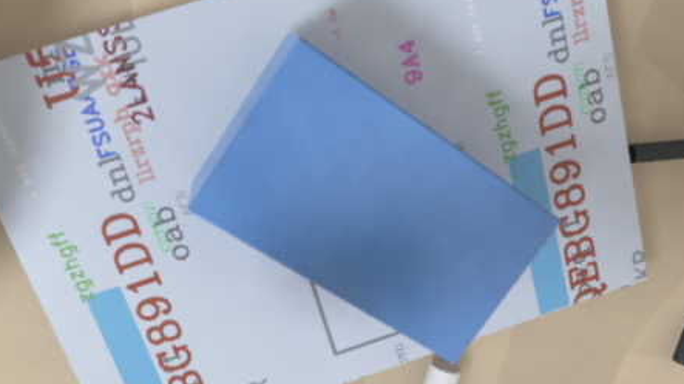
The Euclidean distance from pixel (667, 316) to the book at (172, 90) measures 18 centimeters.
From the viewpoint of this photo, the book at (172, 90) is 18 centimeters away.
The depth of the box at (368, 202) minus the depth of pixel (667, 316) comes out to -7 centimeters.
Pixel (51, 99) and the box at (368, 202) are 9 centimeters apart.
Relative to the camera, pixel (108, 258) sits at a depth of 19 centimeters.
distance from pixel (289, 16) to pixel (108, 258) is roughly 8 centimeters
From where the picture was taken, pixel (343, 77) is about 16 centimeters away.
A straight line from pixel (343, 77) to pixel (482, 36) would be 6 centimeters long.
